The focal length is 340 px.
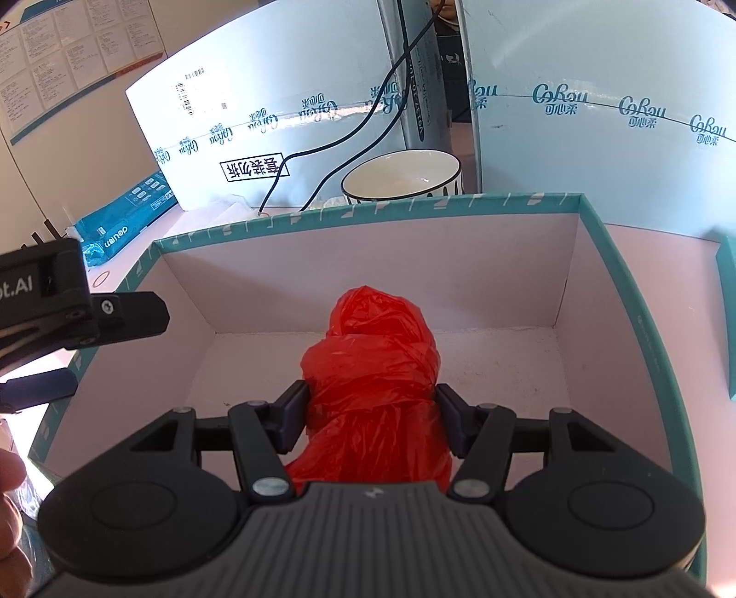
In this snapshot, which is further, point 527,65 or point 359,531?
point 527,65

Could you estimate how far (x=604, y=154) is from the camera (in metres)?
0.25

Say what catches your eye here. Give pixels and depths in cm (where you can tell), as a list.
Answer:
- open teal box (368,214): 19.3 cm
- teal lid (731,322)
- crumpled red plastic bag (373,364): 11.8 cm

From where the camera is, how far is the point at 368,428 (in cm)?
10.3

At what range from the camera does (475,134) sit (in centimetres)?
29.1

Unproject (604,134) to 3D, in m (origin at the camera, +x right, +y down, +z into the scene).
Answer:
(0.221, -0.161, 0.236)

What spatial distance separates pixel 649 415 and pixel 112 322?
0.626 ft

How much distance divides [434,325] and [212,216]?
363 mm

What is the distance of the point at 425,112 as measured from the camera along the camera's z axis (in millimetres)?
343

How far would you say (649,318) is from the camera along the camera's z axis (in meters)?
0.10

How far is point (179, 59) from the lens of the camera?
1.041 ft

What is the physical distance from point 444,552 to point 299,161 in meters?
0.43

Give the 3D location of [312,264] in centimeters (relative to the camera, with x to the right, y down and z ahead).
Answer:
(-3.9, -2.8, 22.8)

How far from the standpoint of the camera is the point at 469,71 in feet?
0.81

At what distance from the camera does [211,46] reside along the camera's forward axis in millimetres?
294

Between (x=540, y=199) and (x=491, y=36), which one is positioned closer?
(x=540, y=199)

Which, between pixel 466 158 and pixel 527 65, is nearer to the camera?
pixel 527 65

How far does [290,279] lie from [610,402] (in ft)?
0.71
